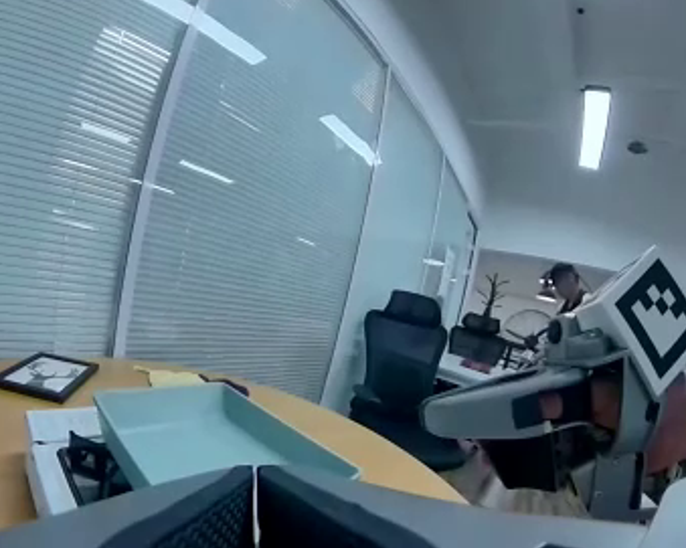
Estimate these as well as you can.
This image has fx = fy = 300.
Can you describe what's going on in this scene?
The view is of an office with a curved wooden table beside a glass wall with blinds. On the table are a pale green tray, a white box and a framed picture of a deer. Further back there are black office chairs, a robot arm with a black and white marker, and a person in the background.
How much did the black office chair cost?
Can't tell from the photo
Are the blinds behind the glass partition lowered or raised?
Lowered
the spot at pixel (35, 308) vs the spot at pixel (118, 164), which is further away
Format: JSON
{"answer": "spot at pixel (118, 164)"}
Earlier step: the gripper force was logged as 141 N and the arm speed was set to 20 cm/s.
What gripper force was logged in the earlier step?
The logged gripper force was 141 N.
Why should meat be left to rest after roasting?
Resting lets the juices settle back into the meat so it stays moist when cut.
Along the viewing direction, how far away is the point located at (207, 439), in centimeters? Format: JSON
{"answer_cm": 25.3}
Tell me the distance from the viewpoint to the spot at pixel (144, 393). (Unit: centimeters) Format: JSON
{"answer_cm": 23.5}
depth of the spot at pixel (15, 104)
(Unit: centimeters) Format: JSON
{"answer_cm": 37.5}
